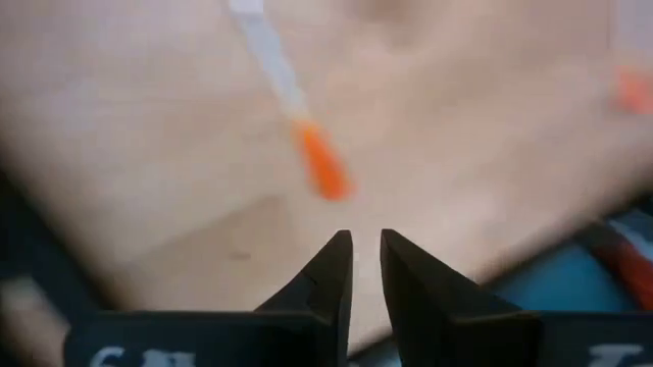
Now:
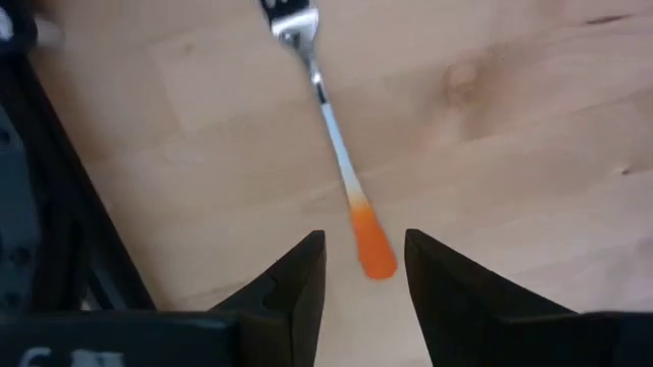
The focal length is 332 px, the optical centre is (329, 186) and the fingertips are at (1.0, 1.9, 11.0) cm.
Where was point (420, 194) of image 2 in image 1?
[356, 109]
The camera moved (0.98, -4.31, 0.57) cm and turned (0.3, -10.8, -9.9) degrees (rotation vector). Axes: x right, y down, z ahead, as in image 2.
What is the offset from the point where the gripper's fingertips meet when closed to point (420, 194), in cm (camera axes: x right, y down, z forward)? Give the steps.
Same point in image 1: (356, 109)
Lens distortion: small
Corrected for the turn = (356, 109) rotated by (-0.3, 10.8, 9.9) degrees = (434, 119)
Parallax in y = 119 − 194 = -75 px
Pixels from centre = 119 − 186 = -67 px
Depth = (focal length × move down − pixels from centre × move ahead) / parallax = (332 × (-4.31) − (-67) × 0.57) / (-75) = (-1430.92 − (-38.19)) / (-75) = -1392.73 / (-75) = 18.6 cm
Right of the camera = (x − centre x) × depth / focal length = (420 − 329) × 18.6 / 332 = 5.1 cm
Down from the camera = (y − centre y) × depth / focal length = (194 − 186) × 18.6 / 332 = 0.4 cm
Offset = (right, down, depth) − fingertips = (5.1, 0.4, 18.6) − (1.0, 1.9, 11.0) = (4.1, -1.5, 7.6) cm
Would closing now pinch that exact spot? no
